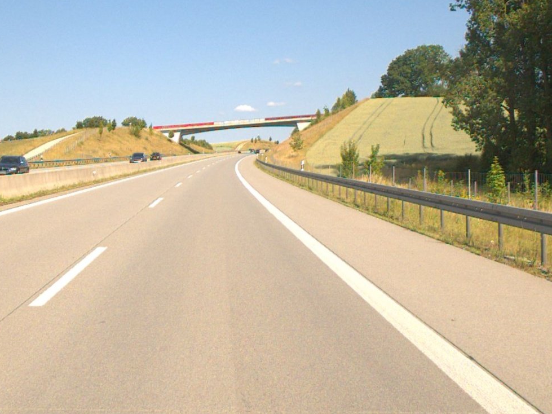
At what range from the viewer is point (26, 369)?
6.57 metres

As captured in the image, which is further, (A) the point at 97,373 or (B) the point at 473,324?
(B) the point at 473,324

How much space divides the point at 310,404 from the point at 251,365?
1.07 meters

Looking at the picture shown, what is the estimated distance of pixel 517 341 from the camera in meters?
7.92

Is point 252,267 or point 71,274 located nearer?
point 71,274

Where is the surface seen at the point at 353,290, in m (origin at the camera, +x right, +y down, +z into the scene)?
(0.90, 0.92, 10.70)

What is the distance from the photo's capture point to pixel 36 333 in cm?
783

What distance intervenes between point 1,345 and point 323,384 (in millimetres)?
2745

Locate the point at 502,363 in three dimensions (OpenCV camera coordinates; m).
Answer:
(1.70, 1.12, 7.04)

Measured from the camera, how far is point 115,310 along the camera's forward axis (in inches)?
358

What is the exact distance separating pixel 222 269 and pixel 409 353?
5.41 meters

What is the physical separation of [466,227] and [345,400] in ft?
45.9

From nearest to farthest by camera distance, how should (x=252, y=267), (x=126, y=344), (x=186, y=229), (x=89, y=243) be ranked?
(x=126, y=344)
(x=252, y=267)
(x=89, y=243)
(x=186, y=229)

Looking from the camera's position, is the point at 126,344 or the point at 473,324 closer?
the point at 126,344

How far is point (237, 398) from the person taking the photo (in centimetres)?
593

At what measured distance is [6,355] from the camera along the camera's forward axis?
6.94 m

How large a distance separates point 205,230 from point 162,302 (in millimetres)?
9344

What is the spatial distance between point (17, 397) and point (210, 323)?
2.88m

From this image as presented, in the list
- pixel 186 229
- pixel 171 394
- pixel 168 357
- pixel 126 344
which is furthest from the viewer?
pixel 186 229

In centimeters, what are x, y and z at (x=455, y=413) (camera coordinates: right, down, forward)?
(111, 121, 579)

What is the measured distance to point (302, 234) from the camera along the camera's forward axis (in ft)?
60.1

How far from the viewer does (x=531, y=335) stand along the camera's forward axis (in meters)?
8.15

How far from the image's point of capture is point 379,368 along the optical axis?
6.84 m
